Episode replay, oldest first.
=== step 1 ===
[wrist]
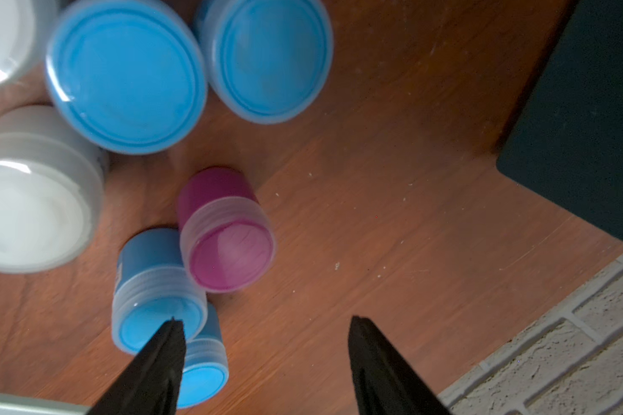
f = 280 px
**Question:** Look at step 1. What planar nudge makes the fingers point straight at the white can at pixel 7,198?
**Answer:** The move is 6.4 cm left and 5.3 cm up.

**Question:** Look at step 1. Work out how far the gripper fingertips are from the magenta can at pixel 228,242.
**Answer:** 3.4 cm away.

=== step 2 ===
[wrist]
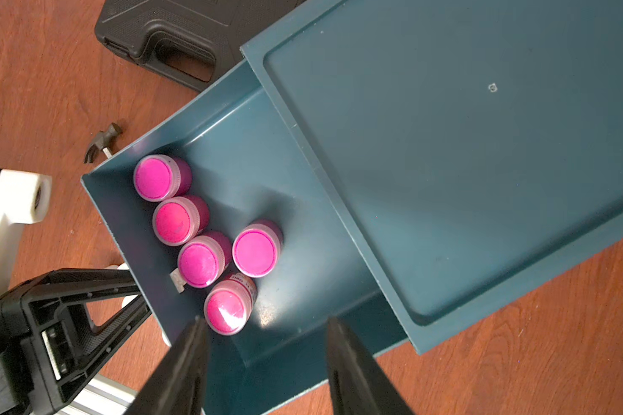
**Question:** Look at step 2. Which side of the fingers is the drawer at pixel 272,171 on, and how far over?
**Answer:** I'd say 0.1 cm left.

